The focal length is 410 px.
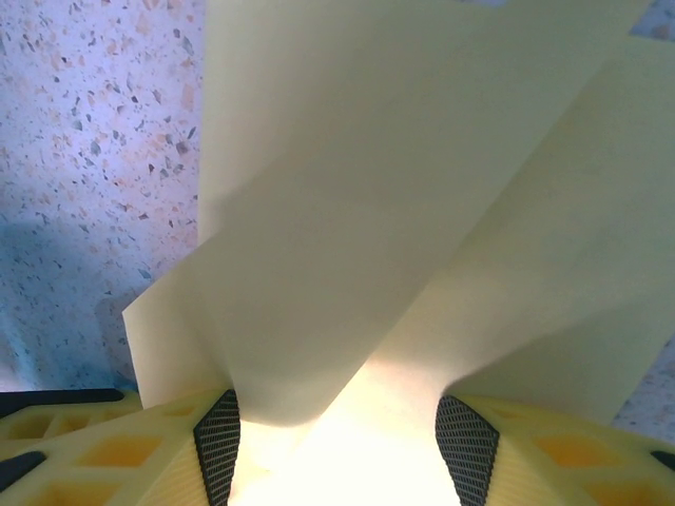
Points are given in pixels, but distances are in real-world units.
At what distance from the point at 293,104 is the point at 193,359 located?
0.063 m

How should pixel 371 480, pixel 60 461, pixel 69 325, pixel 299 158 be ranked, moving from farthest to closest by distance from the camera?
pixel 69 325 > pixel 371 480 > pixel 299 158 > pixel 60 461

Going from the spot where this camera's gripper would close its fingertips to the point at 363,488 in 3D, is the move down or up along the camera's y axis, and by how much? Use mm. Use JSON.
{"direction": "down", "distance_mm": 28}

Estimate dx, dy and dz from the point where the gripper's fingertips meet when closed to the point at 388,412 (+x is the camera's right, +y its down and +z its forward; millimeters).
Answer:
(10, 2, 3)

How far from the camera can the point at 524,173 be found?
0.066 metres

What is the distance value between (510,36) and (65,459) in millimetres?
92

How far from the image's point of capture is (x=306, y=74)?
0.250 feet

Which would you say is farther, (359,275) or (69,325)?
(69,325)

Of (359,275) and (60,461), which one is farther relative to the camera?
(359,275)

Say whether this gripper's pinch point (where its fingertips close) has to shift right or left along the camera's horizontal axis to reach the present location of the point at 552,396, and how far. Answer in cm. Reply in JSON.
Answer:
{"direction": "right", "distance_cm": 3.9}

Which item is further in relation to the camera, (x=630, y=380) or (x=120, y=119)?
(x=120, y=119)

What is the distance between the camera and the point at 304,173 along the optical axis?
0.269ft

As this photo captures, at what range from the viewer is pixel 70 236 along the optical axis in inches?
4.82

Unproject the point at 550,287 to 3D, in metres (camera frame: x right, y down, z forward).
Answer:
(0.036, 0.005, 0.070)

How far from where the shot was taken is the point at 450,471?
3.63 inches

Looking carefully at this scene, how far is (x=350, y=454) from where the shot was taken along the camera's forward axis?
0.107 meters

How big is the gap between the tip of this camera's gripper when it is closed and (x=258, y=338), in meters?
0.025

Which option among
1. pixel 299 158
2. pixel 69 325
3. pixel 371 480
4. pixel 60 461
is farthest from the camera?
pixel 69 325

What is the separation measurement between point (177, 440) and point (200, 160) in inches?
2.29

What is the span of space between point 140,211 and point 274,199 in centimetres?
4.3

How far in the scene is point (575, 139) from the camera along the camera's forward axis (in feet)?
0.203

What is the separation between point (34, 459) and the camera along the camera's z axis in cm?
6.2

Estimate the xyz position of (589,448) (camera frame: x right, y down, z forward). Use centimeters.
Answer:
(4.0, 3.1, 6.6)

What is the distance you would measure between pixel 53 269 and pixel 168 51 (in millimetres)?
87

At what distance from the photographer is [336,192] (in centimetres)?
8.0

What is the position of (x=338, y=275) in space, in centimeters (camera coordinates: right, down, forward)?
(0.0, 0.4, 8.6)

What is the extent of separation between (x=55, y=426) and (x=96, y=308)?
0.115 ft
